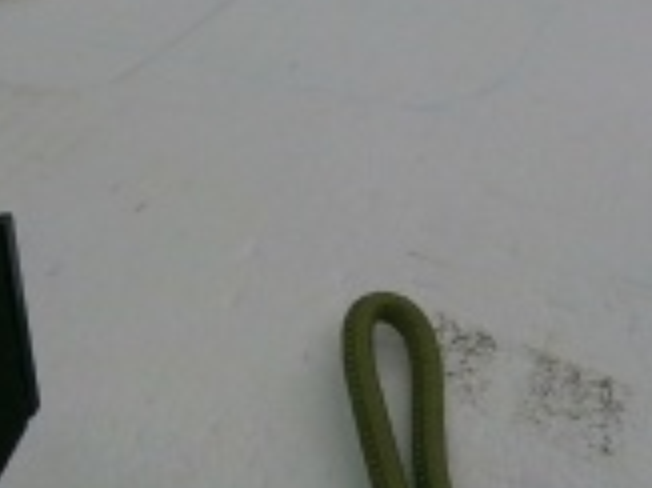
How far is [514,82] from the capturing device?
0.959 ft

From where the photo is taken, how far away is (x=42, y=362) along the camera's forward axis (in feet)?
0.715

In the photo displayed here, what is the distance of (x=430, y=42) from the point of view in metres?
0.318

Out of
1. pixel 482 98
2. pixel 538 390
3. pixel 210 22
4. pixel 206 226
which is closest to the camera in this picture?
pixel 538 390

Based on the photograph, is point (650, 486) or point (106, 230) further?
point (106, 230)

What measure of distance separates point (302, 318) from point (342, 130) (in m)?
0.083

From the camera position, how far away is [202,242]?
0.246 metres

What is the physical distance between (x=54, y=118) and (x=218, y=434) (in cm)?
15.5

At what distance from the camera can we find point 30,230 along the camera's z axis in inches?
10.18

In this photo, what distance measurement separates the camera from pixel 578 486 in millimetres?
178

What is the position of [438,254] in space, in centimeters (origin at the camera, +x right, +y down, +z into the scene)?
(3.0, 0.3, 23.2)

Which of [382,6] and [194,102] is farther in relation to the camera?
[382,6]

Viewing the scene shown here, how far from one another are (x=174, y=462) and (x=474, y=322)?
0.078 m

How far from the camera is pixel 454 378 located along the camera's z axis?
20.1 centimetres

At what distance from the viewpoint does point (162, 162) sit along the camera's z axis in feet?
0.909

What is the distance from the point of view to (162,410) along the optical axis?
20.4 cm

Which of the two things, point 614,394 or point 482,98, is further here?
point 482,98

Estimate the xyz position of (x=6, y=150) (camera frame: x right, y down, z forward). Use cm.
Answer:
(-10.7, -3.2, 29.2)

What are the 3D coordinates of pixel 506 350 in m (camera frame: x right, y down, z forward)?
(0.043, 0.025, 0.206)

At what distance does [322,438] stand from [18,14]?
26.3 cm

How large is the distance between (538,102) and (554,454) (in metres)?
0.135

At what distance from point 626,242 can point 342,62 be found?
130 millimetres

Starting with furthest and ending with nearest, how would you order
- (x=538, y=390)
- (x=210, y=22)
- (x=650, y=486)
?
(x=210, y=22)
(x=538, y=390)
(x=650, y=486)
